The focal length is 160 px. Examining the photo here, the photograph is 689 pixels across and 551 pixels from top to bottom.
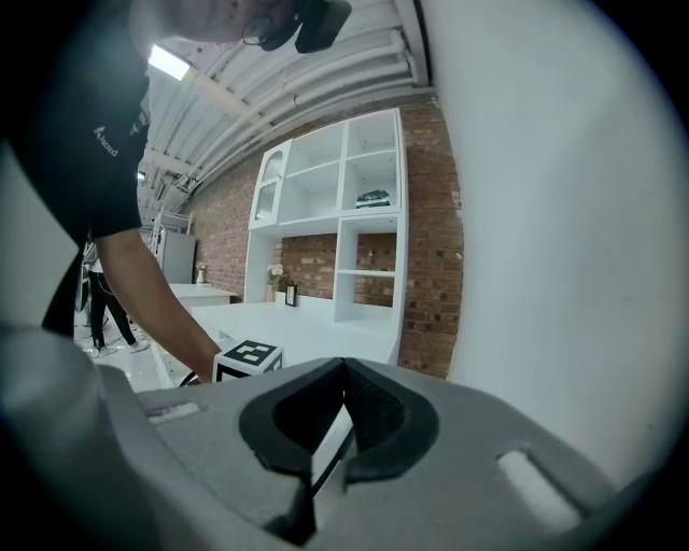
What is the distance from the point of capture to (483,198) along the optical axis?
505 mm

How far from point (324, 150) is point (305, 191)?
357 millimetres

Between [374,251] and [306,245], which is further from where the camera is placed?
[306,245]

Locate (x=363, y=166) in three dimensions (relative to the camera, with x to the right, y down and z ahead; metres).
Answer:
(0.101, -0.605, 0.827)

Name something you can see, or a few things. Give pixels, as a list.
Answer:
- white pillar (560, 214)

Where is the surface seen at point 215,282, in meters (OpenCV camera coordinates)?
(-1.792, 0.136, 1.905)

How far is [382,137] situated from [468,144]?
1.868ft

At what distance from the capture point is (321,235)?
1219 mm

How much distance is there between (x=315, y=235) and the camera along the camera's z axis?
124.0 centimetres

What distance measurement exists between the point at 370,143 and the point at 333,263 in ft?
2.98

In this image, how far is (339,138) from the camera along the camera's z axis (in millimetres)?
951

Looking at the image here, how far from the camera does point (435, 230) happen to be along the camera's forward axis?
2.948 feet

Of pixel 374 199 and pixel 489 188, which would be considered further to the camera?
pixel 374 199

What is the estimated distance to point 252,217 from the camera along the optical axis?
1067 millimetres

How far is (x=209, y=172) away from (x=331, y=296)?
10.228 ft

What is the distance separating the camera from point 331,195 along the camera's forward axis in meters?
1.12

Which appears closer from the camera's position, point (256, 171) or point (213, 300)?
point (213, 300)

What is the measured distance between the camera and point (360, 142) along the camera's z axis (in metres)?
0.94
